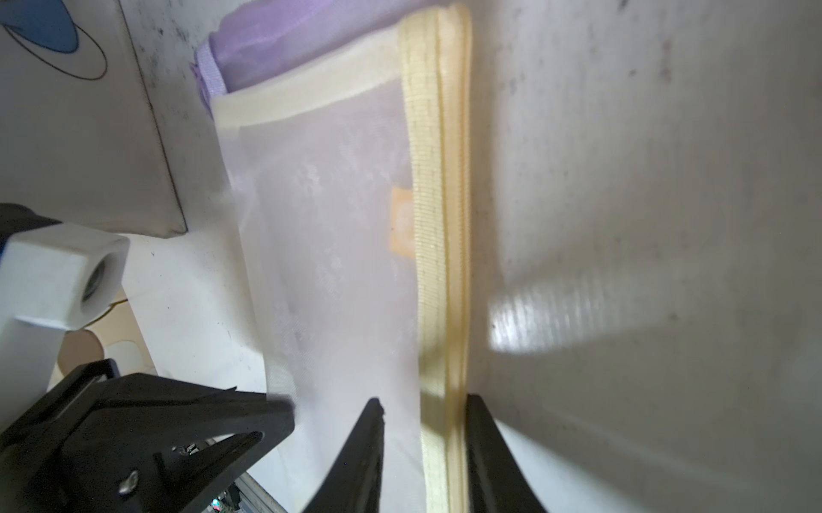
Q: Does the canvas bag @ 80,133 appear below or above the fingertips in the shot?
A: above
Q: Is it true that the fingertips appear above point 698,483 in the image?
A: yes
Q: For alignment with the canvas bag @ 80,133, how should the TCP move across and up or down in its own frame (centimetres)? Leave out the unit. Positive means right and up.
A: -22.6, 6.8
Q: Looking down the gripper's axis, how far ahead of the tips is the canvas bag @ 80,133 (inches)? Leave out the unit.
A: 5.4
